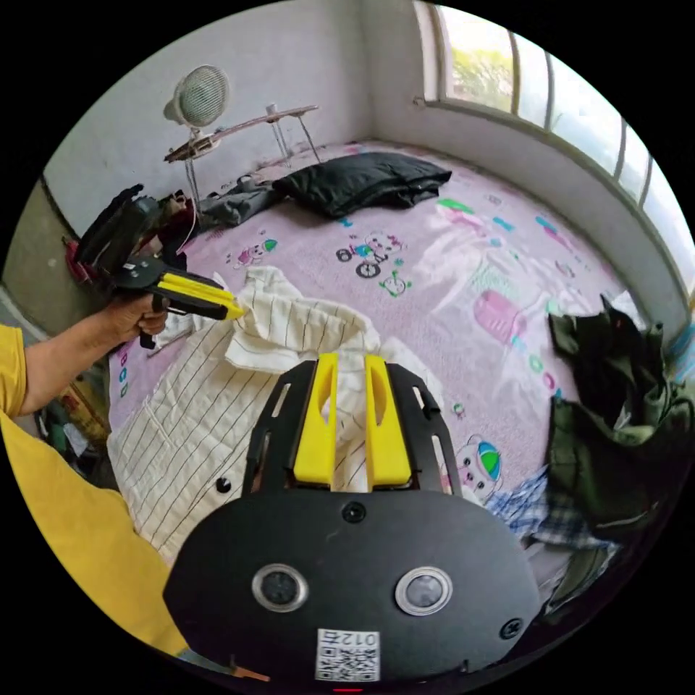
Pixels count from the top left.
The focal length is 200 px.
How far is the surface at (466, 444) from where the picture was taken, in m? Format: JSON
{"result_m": 0.24}

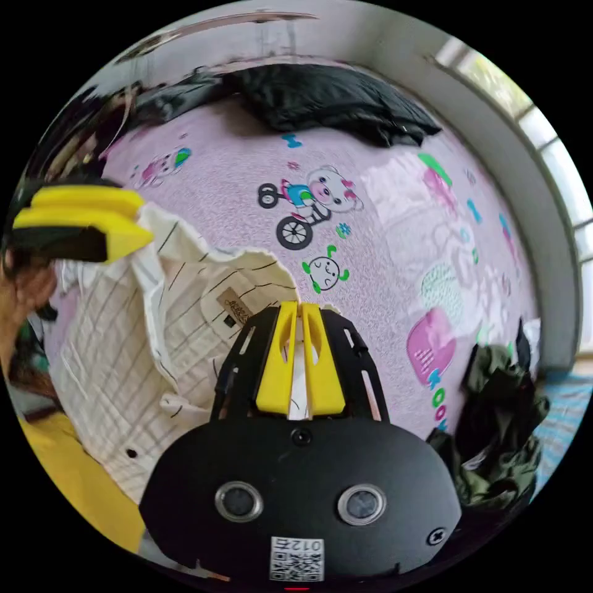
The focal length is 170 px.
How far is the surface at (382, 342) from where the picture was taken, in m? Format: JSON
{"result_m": 0.21}

